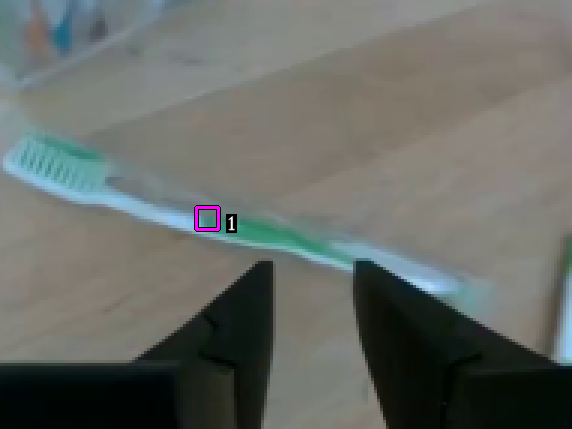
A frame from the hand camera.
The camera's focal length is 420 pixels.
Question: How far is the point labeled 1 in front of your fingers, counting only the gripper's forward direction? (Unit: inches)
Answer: 1.7 inches

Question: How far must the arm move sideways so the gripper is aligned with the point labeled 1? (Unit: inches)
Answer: 1.3 inches to the left

